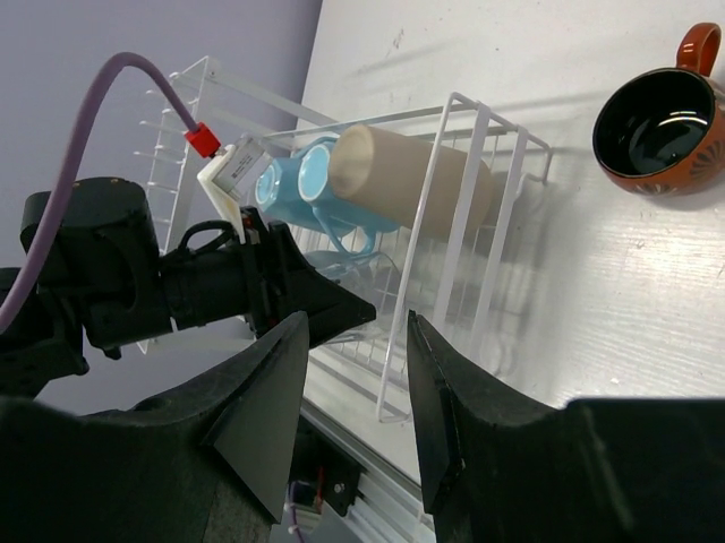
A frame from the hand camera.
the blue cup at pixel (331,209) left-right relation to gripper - left
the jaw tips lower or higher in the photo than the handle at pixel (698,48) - lower
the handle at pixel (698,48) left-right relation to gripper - right
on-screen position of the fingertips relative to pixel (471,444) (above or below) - above
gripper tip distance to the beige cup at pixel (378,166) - 0.202 meters
